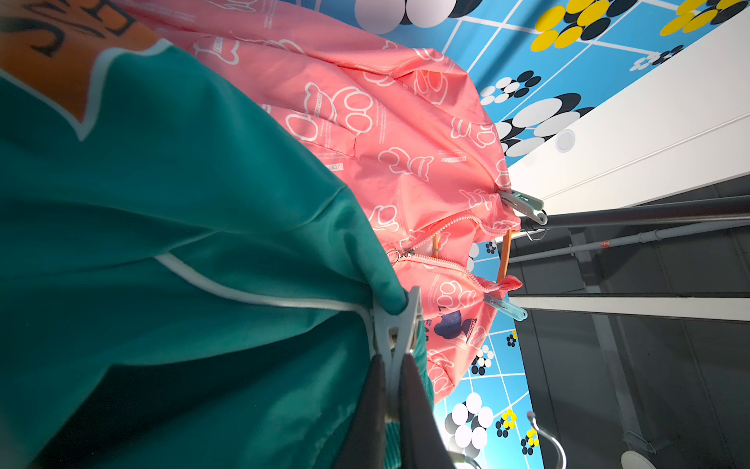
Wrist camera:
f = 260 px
- lateral and vertical TCP move to the whitish clothespin located at column 397, row 329: Right 0.1 inches and up 0.6 inches
